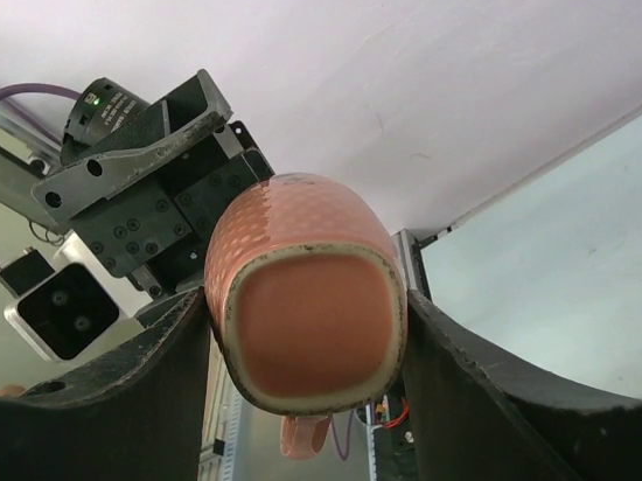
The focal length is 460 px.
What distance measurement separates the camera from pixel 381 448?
658 millimetres

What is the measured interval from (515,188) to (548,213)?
3.99 inches

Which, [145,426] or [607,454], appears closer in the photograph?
[607,454]

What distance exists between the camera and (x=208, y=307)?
0.12m

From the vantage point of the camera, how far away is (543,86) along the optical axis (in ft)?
2.27

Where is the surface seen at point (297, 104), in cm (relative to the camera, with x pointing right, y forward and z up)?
(-3.8, 72.0, 21.4)

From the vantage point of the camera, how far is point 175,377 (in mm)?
91

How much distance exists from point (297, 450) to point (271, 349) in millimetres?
59

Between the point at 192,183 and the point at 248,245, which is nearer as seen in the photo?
the point at 248,245

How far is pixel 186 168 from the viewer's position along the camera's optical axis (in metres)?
0.24

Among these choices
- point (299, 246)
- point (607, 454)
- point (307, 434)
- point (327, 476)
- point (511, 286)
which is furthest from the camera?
point (327, 476)

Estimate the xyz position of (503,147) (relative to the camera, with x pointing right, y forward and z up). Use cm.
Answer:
(30.4, 76.4, 15.5)

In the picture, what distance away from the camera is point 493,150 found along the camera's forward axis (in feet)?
2.52

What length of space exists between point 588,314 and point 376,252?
1.795 ft

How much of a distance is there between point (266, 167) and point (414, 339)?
151 mm

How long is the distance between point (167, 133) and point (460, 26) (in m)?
0.56

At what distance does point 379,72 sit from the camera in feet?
2.24

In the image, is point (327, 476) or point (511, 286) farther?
point (327, 476)

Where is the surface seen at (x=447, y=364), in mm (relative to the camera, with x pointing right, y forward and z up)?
(25, 89, -24)

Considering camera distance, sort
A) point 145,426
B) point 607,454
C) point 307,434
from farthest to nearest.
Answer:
1. point 307,434
2. point 145,426
3. point 607,454

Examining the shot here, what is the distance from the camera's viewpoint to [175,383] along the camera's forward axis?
0.09 m

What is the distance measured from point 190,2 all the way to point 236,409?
2.582 feet

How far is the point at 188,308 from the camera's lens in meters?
0.12
